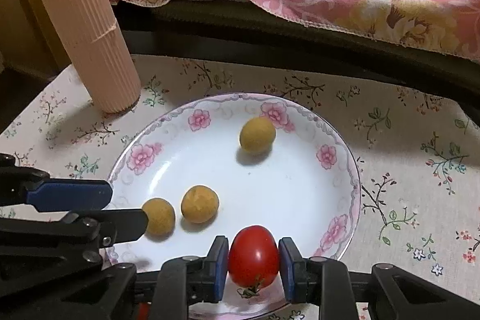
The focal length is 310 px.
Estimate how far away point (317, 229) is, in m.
0.198
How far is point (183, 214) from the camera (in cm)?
20.7
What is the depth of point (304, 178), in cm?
22.7
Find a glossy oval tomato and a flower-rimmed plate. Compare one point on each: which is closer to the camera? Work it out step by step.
Glossy oval tomato: pixel (254, 254), depth: about 13.0 cm
Flower-rimmed plate: pixel (302, 191), depth: about 22.2 cm
Comparison: 13.0 < 22.2
Closer: glossy oval tomato
